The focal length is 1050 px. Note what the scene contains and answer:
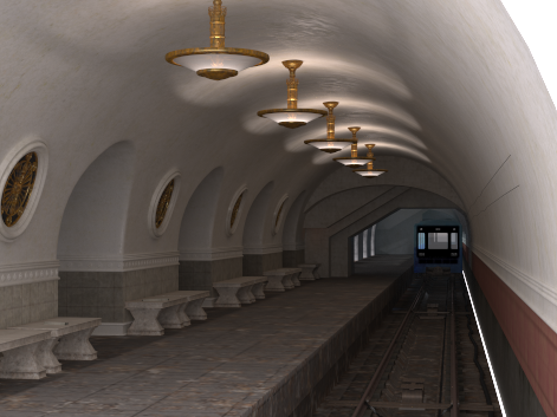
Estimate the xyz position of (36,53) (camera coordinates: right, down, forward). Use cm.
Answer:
(-236, -151, 1017)

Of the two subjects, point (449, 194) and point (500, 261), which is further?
point (449, 194)

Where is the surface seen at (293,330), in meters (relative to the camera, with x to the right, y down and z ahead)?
(0.25, 1.96, 16.87)

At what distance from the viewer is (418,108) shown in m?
16.0

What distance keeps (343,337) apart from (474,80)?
398 inches

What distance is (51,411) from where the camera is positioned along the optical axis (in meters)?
9.21

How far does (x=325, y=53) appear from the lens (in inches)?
551

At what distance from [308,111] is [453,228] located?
33820 mm

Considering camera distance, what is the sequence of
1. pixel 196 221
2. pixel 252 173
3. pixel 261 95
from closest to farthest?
pixel 261 95 → pixel 196 221 → pixel 252 173

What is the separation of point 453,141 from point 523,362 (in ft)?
21.6

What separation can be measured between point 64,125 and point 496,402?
806 cm

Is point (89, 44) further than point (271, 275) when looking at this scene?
No

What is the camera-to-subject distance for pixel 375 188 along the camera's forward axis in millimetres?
34784

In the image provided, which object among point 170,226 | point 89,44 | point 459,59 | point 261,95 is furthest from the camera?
point 170,226

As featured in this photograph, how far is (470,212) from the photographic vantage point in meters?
28.3

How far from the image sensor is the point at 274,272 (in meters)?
27.8

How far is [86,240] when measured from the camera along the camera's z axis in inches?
632

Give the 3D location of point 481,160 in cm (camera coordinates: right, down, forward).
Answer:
(243, -58, 1257)

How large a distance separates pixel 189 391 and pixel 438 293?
120 ft

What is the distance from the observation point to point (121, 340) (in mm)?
15162

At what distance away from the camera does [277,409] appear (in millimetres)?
10956

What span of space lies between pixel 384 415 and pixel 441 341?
35.2ft

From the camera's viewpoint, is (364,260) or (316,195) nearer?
(316,195)
